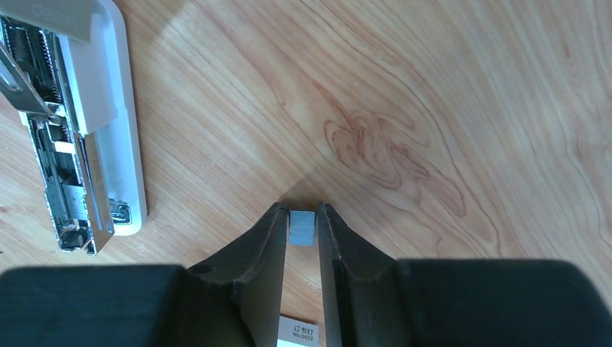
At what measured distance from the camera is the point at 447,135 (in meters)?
0.13

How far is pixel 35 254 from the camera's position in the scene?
0.17 metres

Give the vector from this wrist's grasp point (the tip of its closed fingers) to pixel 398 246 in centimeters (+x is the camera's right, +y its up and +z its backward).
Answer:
(5.6, -2.1, -1.2)

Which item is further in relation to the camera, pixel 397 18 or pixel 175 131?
pixel 175 131

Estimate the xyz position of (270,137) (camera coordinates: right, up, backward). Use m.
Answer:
(-0.014, 0.015, -0.133)

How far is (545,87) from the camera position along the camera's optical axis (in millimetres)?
120

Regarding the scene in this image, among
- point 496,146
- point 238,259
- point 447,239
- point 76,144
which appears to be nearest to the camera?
point 238,259

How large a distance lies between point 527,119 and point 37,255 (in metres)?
0.25

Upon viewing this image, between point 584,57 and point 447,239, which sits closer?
point 584,57

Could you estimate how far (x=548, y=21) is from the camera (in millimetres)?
108

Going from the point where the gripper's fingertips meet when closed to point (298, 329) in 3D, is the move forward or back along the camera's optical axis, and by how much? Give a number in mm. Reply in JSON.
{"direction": "forward", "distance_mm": 35}

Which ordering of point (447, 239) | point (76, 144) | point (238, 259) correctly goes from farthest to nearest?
point (447, 239)
point (76, 144)
point (238, 259)

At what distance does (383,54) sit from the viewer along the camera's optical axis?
0.12 meters

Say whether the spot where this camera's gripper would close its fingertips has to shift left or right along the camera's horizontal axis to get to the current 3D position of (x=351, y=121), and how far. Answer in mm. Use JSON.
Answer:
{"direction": "right", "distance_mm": 26}

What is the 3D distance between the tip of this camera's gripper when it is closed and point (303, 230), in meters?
0.01

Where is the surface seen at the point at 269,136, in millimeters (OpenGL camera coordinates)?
(-14, 15, -133)

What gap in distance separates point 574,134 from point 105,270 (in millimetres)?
168

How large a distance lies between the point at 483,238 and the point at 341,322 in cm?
12.9

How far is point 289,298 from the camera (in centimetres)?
18.4

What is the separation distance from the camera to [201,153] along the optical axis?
0.14 metres

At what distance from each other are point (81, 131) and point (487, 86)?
0.15 meters

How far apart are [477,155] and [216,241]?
0.13 meters

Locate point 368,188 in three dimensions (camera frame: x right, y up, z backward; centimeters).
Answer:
(3.1, -0.8, -14.4)

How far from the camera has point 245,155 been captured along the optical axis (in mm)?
137

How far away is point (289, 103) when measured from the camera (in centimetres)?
12.5

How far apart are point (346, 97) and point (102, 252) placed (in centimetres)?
15.5

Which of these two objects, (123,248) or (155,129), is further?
(123,248)
